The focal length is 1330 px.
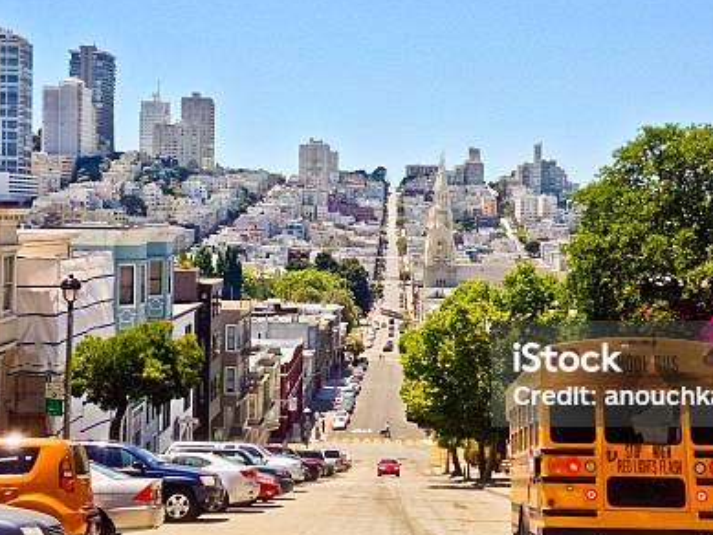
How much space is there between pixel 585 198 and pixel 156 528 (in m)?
30.2

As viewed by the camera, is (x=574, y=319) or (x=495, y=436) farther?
(x=495, y=436)

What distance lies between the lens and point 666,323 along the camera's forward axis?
44.0 m

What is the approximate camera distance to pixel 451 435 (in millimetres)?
68452

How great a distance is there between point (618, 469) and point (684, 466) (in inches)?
31.6

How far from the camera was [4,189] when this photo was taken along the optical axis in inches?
3045

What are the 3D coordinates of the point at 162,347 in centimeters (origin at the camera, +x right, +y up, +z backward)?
(-694, -285, -4778)

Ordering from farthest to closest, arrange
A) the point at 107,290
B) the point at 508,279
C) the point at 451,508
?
the point at 508,279, the point at 107,290, the point at 451,508

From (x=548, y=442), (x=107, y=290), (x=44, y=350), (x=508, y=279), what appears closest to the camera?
(x=548, y=442)

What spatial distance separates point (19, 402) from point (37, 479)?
88.3ft

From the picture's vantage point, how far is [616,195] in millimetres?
48128

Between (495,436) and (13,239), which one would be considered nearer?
(13,239)

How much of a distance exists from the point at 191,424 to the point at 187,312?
20.0 ft

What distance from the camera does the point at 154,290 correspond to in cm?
5911

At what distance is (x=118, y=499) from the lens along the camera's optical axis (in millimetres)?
19815

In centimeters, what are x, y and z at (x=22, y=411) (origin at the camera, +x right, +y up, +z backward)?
(-1049, -452, -4222)

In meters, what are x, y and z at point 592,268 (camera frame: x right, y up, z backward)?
(8.37, -0.03, -46.82)

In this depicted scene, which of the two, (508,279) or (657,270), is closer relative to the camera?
(657,270)

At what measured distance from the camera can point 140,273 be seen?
5653 centimetres

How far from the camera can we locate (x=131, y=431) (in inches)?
2163

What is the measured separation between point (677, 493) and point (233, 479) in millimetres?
15790

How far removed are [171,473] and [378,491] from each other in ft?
71.6

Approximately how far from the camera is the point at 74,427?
47589 mm
